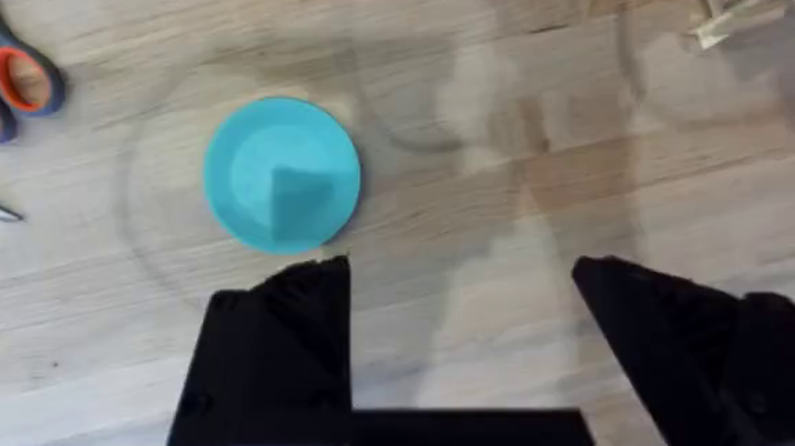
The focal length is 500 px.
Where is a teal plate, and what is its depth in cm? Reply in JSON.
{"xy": [284, 171], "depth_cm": 37.3}
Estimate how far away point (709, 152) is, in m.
0.401
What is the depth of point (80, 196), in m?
0.371
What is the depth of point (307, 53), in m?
0.363
